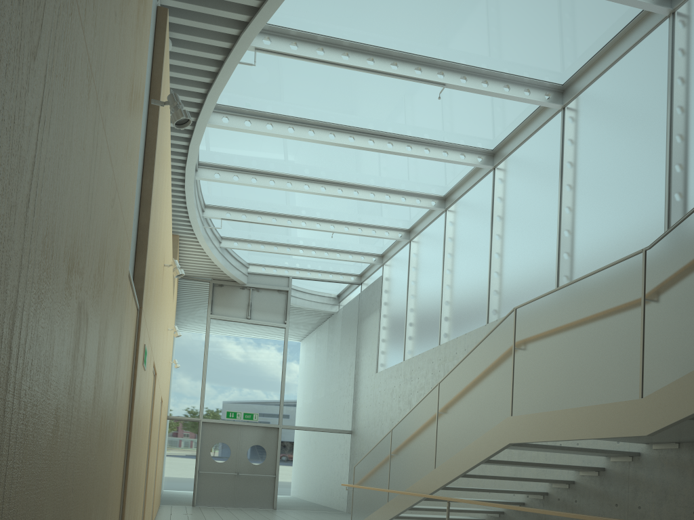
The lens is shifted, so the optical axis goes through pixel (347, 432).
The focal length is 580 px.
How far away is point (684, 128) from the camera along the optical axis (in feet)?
18.2

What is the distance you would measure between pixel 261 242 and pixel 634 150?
28.5 ft

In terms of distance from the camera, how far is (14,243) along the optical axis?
3.13 feet

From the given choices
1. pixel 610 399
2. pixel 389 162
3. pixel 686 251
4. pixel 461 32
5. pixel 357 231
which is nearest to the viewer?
pixel 686 251

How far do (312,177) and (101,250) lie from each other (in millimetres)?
8886

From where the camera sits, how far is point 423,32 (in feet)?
21.0

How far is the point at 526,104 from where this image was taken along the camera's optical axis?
7759mm

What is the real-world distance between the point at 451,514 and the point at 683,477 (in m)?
4.56

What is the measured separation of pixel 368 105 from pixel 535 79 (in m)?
2.15

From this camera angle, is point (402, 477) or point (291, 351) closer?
point (402, 477)

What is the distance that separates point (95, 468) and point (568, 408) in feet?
11.5

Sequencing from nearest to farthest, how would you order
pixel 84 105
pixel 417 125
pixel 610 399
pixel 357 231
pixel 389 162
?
pixel 84 105 → pixel 610 399 → pixel 417 125 → pixel 389 162 → pixel 357 231

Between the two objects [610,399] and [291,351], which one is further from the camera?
[291,351]

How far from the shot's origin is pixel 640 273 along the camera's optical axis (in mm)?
3847

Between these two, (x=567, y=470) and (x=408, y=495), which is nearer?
(x=567, y=470)

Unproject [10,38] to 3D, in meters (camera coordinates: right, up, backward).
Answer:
(-0.50, 0.59, -0.85)

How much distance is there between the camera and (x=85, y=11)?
1.35 m

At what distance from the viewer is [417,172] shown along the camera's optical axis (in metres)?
9.70

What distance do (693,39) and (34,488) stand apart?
7.05m

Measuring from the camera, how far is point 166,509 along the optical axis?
12724mm

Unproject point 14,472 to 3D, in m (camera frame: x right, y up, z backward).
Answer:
(-0.61, -0.08, -1.06)

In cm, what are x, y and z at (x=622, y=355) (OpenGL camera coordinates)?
(189, 53, -394)

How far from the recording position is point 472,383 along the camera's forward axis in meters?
5.94
